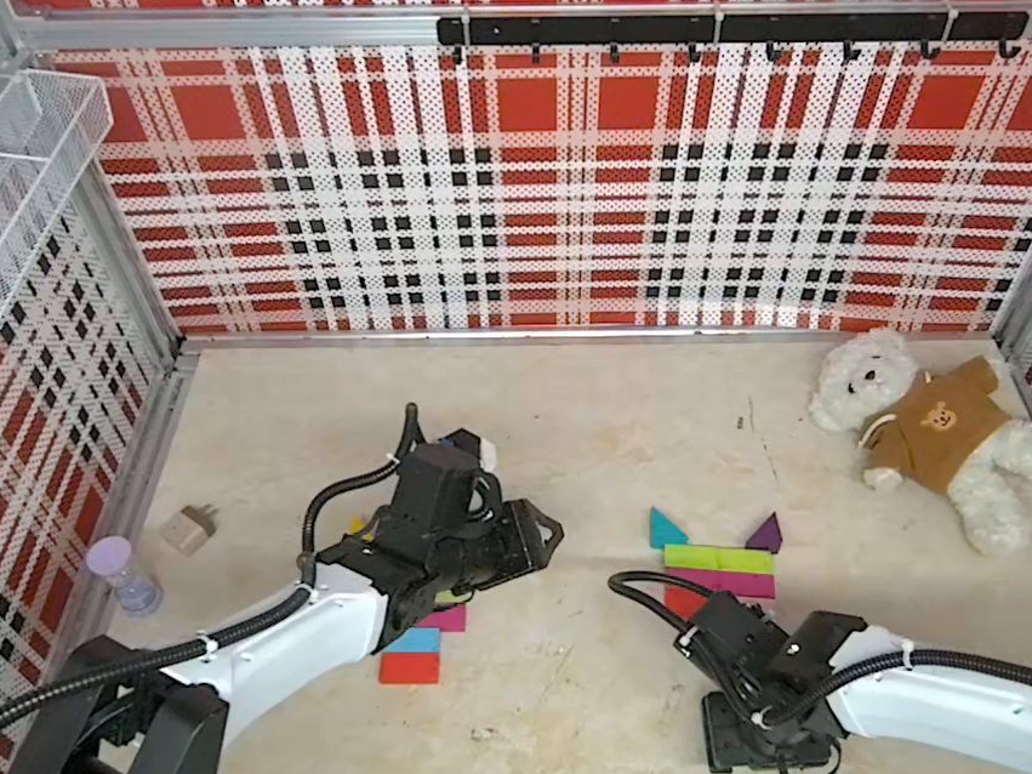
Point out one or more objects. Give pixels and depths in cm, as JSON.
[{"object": "red block", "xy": [393, 669], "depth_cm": 92.8}, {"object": "black hook rail", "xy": [455, 34], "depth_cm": 89.9}, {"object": "small brown white object", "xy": [189, 529], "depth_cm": 101.3}]
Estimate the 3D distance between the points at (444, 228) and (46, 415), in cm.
51.7
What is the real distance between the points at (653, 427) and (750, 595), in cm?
26.3
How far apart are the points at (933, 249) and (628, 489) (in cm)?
52.5
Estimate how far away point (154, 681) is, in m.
0.48
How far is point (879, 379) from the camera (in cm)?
105.6
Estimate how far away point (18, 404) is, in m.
0.95
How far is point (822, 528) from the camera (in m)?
1.04
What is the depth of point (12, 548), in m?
0.93
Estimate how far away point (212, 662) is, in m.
0.50
